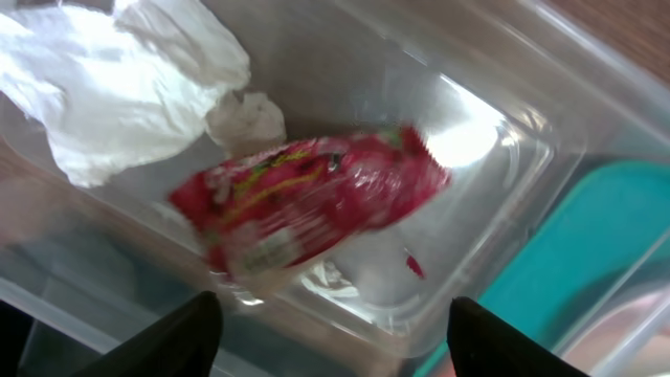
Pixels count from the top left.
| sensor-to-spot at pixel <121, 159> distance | 18.9 cm. |
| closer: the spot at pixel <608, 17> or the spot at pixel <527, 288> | The spot at pixel <608, 17>. |
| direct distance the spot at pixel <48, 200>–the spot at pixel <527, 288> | 33.2 cm. |
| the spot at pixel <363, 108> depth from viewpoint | 20.1 cm. |
